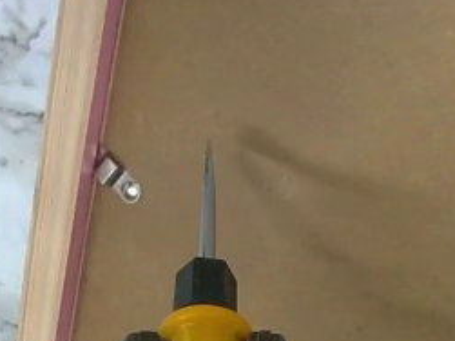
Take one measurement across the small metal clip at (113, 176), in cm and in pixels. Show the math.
Real size ≈ 1.6 cm
Edge pixels: (100, 163), (138, 200)
Size in pixels = sqrt((138 - 100)^2 + (200 - 163)^2) = 53 px
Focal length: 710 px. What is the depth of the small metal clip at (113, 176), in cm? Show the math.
Distance = focal length * real size / size in pixels = 710 * 1.6 / 53 = 21.4 cm
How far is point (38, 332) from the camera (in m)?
0.25
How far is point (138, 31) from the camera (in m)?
0.20
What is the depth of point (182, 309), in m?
0.14
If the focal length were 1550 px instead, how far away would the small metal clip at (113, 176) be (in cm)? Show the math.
Distance = focal length * real size / size in pixels = 1550 * 1.6 / 53 = 46.8 cm
